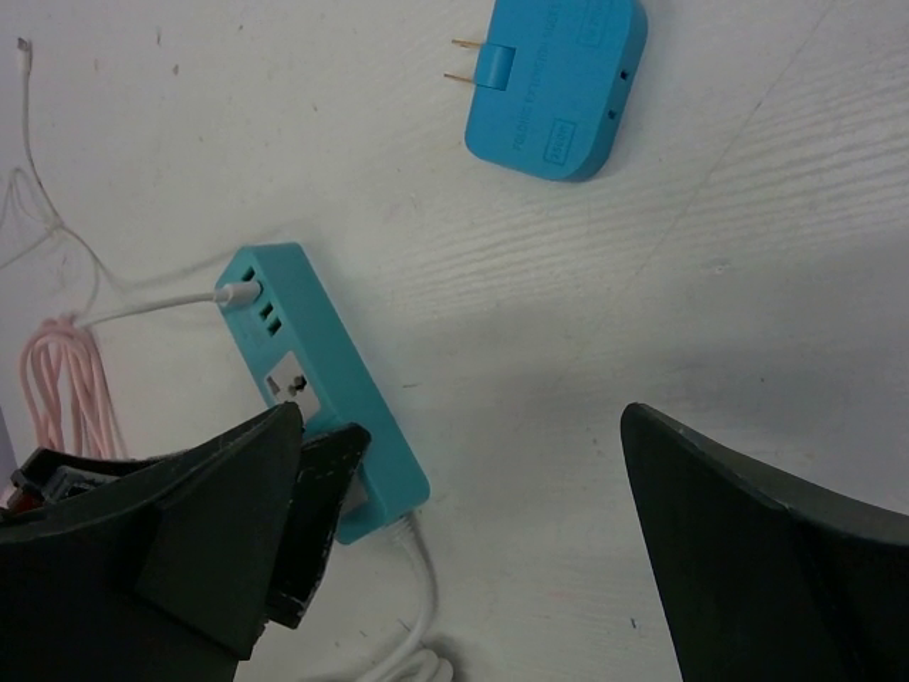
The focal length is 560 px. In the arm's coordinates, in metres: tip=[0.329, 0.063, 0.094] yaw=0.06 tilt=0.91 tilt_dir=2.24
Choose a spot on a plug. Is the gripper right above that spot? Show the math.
Plug: pixel (557, 63)
Spot straight below the gripper: (592, 366)
Offset right in the image ≈ -0.008 m
Offset up in the image ≈ 0.106 m
Image right, in the arm's axes = (cos(yaw), sin(yaw)) = (cos(0.06), sin(0.06)) = (0.998, 0.060)
Image up, in the arm's axes = (-sin(yaw), cos(yaw)) = (-0.060, 0.998)
Move = offset right × image right + offset up × image up = -0.008 × (0.998, 0.060) + 0.106 × (-0.060, 0.998) = (-0.014, 0.105) m
Target = tip + move = (0.329, 0.063) + (-0.014, 0.105) = (0.315, 0.168) m
Distance to move = √((-0.014)² + 0.105²) = 0.106 m
Lined up (within 0.02 m)? 0.106 ≥ 0.02, so no
